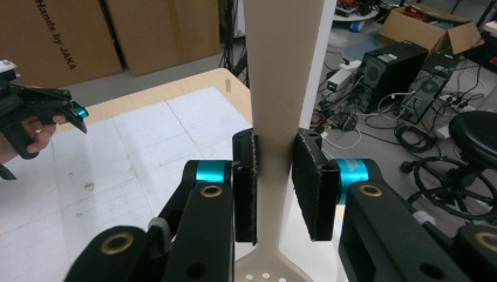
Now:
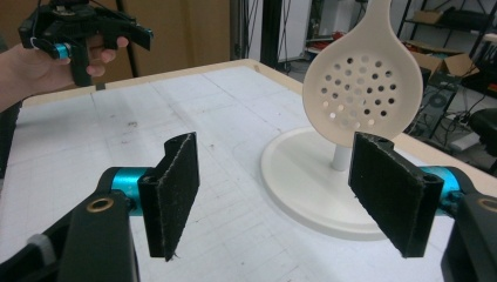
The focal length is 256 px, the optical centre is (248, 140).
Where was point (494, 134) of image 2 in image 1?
[465, 141]
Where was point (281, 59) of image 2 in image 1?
hidden
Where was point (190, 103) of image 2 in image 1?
[149, 153]
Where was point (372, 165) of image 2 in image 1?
on the gripper
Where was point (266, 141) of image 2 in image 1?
hidden
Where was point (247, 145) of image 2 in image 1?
hidden
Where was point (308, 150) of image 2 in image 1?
hidden
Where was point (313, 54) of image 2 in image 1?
hidden
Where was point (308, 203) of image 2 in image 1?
out of view
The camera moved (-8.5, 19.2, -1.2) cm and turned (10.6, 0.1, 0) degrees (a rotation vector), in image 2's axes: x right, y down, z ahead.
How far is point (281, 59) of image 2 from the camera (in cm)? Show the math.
Match in image 1: hidden, so can't triangulate
Depth ≈ 260.9 cm
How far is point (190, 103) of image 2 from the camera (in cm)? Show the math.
Match in image 1: (149, 153)
Lens distortion: small
With the camera's turn undone = (149, 153) rotated by (-10.6, -0.1, 0) degrees = (146, 202)
Disparity in y = 202 − 103 = 99 px
Pixels from centre = 202 − 140 = 62 px
Depth = (focal length × move down − pixels from centre × move ahead) ÷ disparity = (256 × 19.2 − 62 × (-1.2)) ÷ 99 = (4915.2 − (-74.4)) ÷ 99 = 4989.6 ÷ 99 = 50.4 cm
